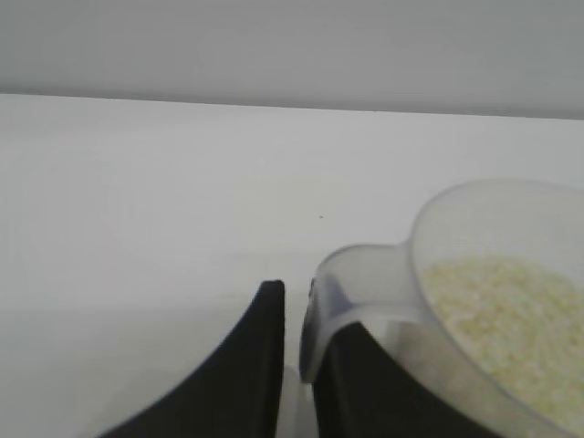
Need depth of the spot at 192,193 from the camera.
~229 millimeters

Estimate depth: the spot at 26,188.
~218 millimeters

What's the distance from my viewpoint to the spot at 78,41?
~300 millimeters

